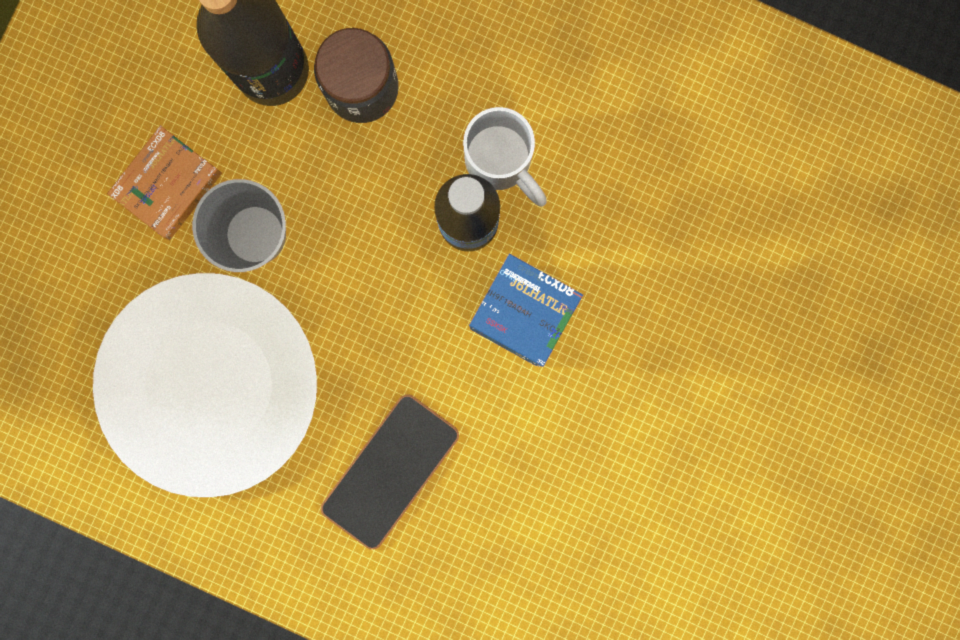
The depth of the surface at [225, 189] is 1.3 m.
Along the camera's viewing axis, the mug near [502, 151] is 1.4 m out.
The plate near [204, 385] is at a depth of 1.4 m.
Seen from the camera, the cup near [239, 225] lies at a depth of 1.4 m.
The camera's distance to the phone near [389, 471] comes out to 1.4 m.
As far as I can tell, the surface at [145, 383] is 1.4 m from the camera.
